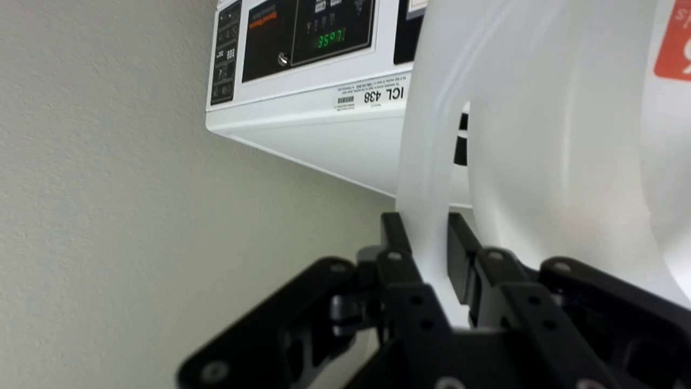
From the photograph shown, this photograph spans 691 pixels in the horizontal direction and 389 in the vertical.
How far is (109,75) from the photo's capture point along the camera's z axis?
759mm

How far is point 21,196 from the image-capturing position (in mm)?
681

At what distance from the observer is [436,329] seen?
87 millimetres

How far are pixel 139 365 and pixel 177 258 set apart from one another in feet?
0.765

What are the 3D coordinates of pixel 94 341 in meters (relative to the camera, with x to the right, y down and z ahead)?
(-0.497, 0.286, 0.777)

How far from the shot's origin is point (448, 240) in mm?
156

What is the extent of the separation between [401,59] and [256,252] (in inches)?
28.28

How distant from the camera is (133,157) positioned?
0.800m

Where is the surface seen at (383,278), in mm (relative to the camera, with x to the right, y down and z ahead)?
(10, 24, 114)

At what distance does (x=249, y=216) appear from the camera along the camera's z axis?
98.9cm

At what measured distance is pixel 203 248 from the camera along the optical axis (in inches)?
36.00

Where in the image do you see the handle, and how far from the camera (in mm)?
[427,178], 158 mm

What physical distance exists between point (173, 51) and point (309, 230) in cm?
56.0

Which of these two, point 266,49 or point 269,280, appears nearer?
point 266,49

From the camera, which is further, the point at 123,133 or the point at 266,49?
the point at 123,133

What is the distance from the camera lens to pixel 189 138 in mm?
872

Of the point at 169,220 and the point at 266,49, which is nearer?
the point at 266,49
